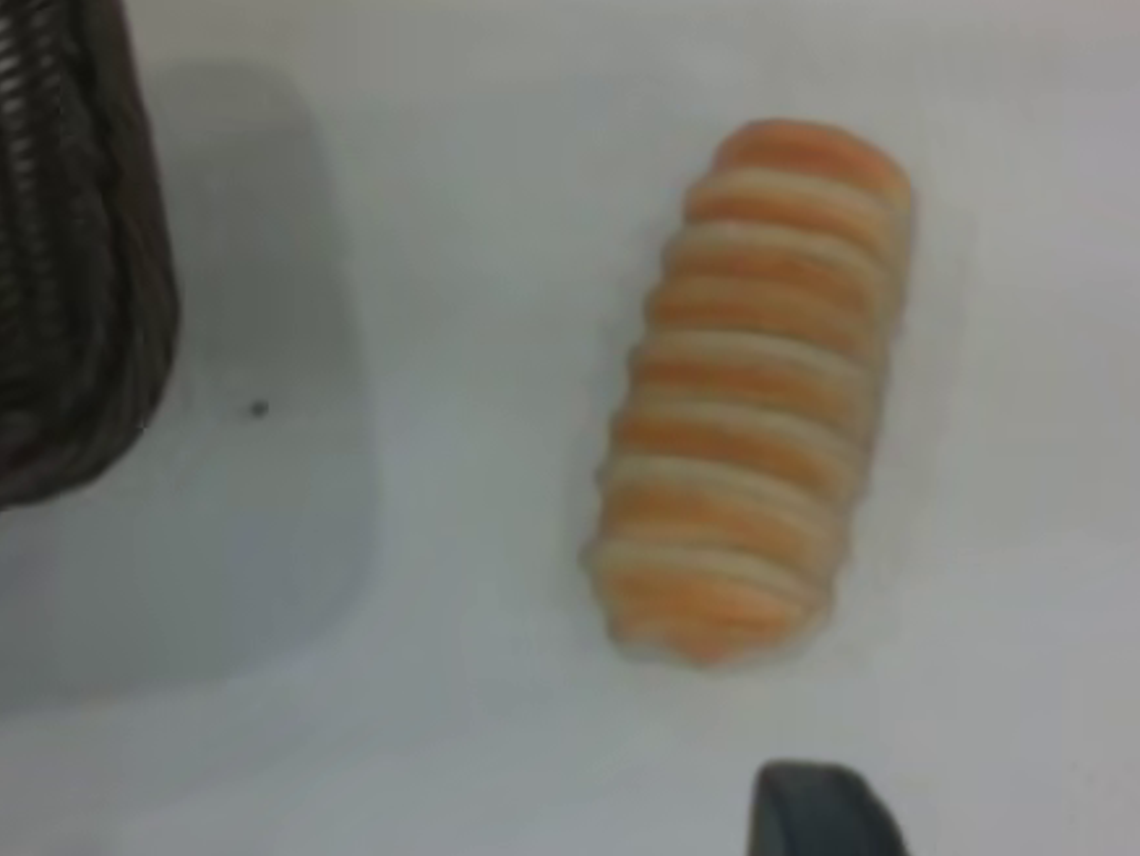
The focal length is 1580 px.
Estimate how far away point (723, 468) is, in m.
0.378
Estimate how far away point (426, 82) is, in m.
0.493
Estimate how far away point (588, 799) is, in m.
0.402
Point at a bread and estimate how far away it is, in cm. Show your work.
Position in the image: (757, 392)
Edges: (684, 658), (827, 126)
Size in the image = √((827 − 684)² + (658 − 126)²) = 551 px
Real size ≈ 14.3 cm
Depth = focal length × real size ÷ size in the image = 1580 × 14.3 ÷ 551 = 41.0 cm
